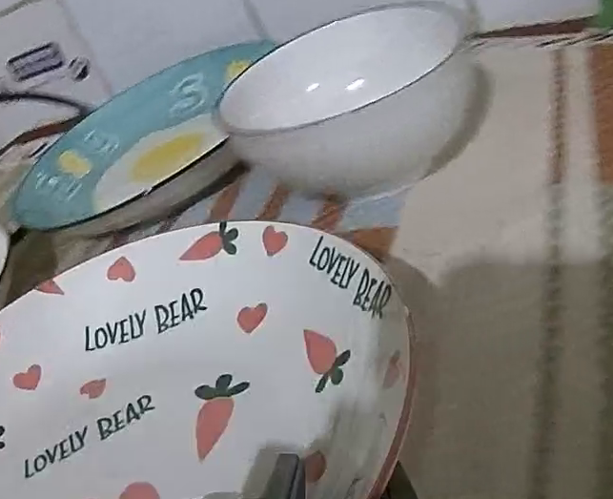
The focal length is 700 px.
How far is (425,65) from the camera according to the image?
0.34 m

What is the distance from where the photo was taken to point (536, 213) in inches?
10.79

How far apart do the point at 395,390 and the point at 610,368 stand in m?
0.09

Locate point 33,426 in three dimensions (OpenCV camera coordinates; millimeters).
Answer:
(-91, 57, 219)

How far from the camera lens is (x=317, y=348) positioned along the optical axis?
0.642 ft

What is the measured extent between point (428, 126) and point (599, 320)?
111 millimetres

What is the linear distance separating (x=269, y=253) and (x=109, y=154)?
12.05 inches

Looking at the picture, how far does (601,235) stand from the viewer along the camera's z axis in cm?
25.0

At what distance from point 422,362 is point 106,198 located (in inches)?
10.59

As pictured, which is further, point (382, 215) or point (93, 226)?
point (93, 226)

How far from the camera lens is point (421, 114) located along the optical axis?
11.00 inches

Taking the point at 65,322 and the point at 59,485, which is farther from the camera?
the point at 65,322

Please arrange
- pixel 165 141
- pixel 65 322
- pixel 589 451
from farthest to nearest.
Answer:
1. pixel 165 141
2. pixel 65 322
3. pixel 589 451

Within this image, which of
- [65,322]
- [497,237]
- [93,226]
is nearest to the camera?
[65,322]

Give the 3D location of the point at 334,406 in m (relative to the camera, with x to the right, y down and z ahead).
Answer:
(0.007, 0.040, 0.180)

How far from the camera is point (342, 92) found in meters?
0.36

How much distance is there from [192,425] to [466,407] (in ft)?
0.28

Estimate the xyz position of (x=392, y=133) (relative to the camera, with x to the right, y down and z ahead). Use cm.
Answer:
(3.4, -4.6, 27.9)

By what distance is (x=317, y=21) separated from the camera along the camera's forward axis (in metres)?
0.49

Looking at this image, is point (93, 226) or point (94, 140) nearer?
point (93, 226)

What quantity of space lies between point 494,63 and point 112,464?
0.31 metres

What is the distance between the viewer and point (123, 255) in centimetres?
24.7

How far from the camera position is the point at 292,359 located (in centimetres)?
20.0
